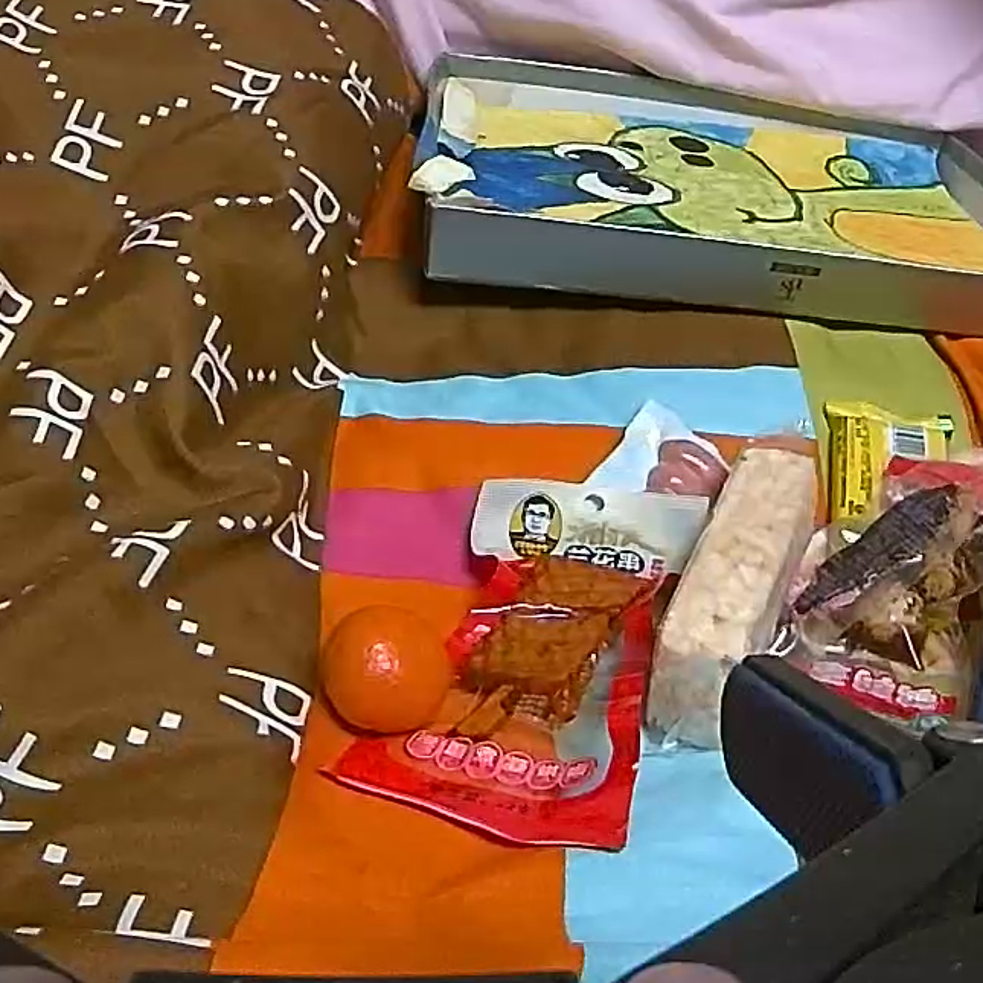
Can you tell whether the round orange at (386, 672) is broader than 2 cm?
yes

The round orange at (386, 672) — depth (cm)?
The camera's distance to the round orange at (386, 672) comes out to 30.2 cm.

